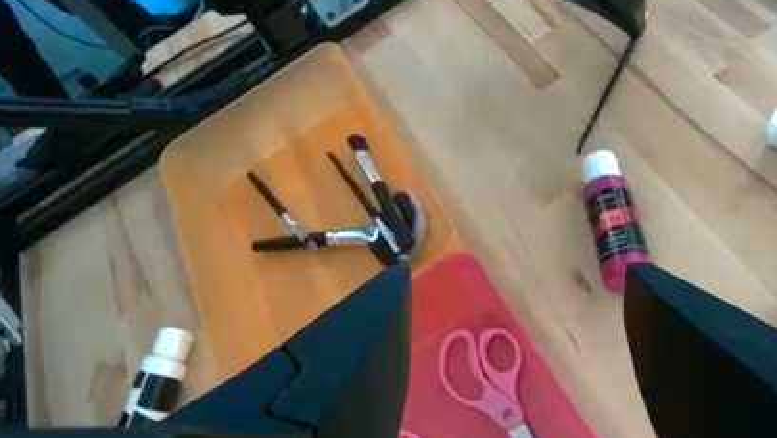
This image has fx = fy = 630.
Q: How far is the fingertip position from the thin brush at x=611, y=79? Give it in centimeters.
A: 43.4 centimeters
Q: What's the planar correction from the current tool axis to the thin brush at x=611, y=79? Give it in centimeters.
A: 10.4 centimeters right and 3.8 centimeters down
